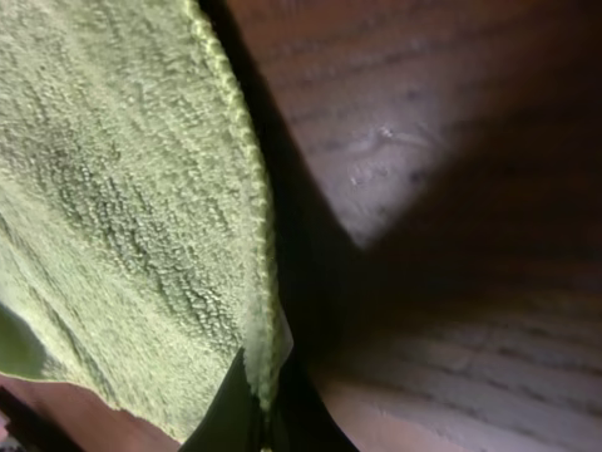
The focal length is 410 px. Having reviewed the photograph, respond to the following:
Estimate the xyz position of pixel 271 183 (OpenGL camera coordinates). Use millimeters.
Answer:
(-5, 7, -69)

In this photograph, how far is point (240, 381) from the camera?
0.239 feet

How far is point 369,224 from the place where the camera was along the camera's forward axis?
62mm

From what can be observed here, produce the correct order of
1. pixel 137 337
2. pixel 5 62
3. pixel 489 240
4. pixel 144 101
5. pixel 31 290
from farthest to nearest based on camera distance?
pixel 31 290, pixel 137 337, pixel 5 62, pixel 144 101, pixel 489 240

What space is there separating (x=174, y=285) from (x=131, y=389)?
8.6 cm

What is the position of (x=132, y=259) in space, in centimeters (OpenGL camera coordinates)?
(-4.6, -0.9, -10.7)

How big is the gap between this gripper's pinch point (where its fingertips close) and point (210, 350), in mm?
19

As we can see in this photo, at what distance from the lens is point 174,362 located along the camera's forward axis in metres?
0.123

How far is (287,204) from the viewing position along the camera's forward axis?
0.228 ft

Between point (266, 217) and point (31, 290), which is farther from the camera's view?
point (31, 290)

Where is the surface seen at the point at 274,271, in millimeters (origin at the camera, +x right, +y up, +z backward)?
(-5, -8, -74)

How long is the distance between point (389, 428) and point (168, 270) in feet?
0.201

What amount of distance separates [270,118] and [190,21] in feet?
0.063

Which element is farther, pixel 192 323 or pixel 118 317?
pixel 118 317

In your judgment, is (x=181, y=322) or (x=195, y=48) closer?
(x=195, y=48)

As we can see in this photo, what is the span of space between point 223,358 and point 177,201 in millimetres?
45

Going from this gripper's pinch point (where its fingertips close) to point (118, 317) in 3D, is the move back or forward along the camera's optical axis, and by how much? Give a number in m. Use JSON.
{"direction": "forward", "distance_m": 0.036}

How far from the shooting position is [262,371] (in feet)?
0.252

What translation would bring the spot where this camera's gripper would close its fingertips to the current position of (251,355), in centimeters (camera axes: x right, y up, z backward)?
(-0.1, 0.8, 1.1)

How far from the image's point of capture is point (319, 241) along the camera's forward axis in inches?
2.75

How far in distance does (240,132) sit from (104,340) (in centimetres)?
12.4

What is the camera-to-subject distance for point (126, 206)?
0.097 metres

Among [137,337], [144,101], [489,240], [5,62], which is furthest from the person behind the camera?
[137,337]

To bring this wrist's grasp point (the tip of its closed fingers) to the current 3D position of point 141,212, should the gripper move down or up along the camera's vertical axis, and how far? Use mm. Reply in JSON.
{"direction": "up", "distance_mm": 38}

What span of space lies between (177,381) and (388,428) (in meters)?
0.073

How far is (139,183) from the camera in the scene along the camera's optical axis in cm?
8.9

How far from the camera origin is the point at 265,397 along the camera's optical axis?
0.069m
